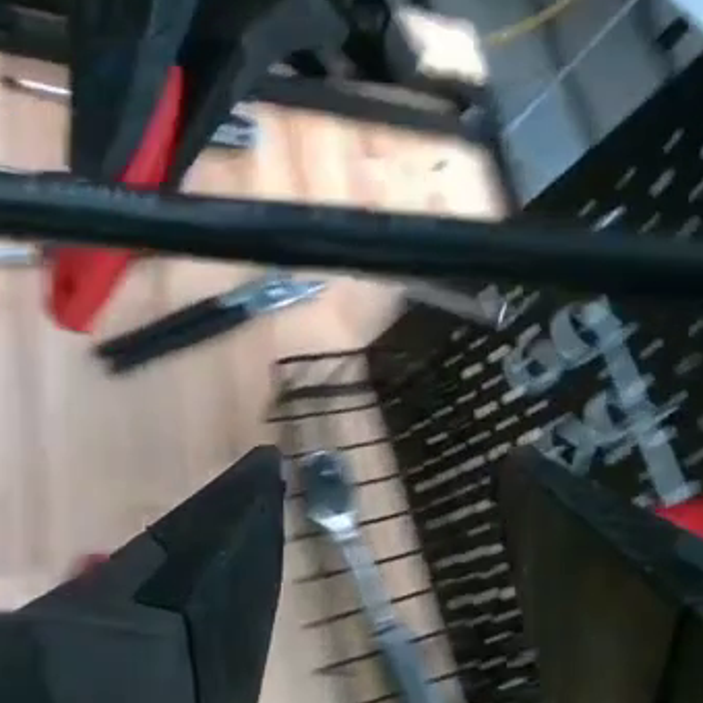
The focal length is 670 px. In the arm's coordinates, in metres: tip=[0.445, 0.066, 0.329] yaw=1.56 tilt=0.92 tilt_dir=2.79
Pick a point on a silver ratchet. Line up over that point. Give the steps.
Silver ratchet: pixel (350, 534)
Where the gripper would land: (121, 637)
Offset right in the image ≈ 0.133 m
Offset up in the image ≈ 0.065 m
Image right, in the arm's axes = (cos(yaw), sin(yaw)) = (cos(1.56), sin(1.56)) = (0.011, 1.000)
Image up, in the arm's axes = (-sin(yaw), cos(yaw)) = (-1.000, 0.011)
Move = offset right · image right + offset up · image up = 0.133 · (0.011, 1.000) + 0.065 · (-1.000, 0.011) = (-0.064, 0.134) m
Goal = tip + move = (0.445, 0.066) + (-0.064, 0.134) = (0.381, 0.200) m
Length of the move = √((-0.064)² + 0.134²) = 0.148 m
Already lined up (within 0.02 m)? 0.148 ≥ 0.02, so no
